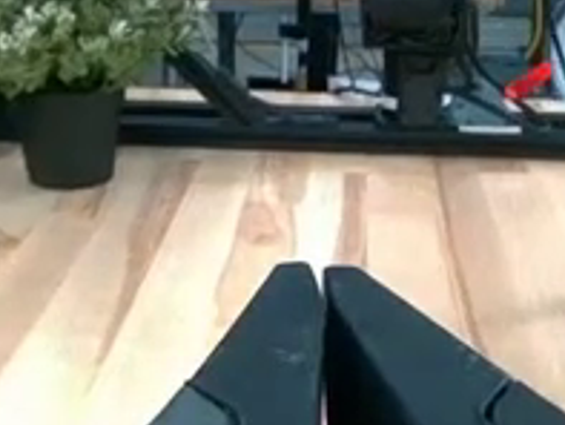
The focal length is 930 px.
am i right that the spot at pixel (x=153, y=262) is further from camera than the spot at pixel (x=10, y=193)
no

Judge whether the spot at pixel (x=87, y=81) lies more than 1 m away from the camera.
no

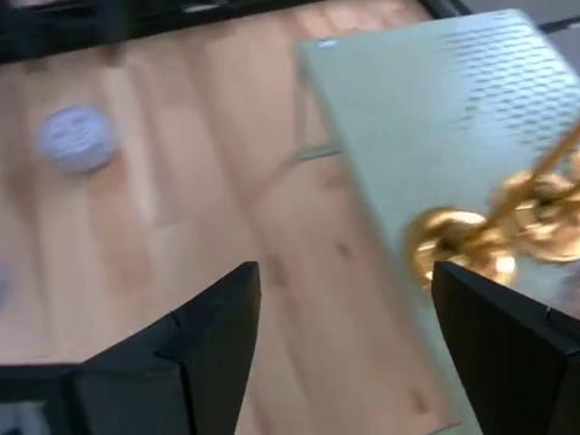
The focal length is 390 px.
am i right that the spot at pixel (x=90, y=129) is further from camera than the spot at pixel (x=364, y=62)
yes

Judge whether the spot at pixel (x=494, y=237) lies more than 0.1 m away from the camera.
yes

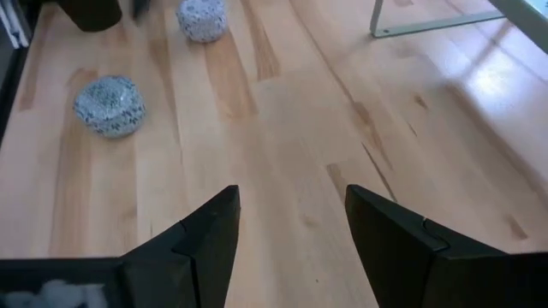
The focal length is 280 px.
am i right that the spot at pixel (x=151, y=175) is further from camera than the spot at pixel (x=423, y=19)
no

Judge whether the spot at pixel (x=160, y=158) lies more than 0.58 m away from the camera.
no

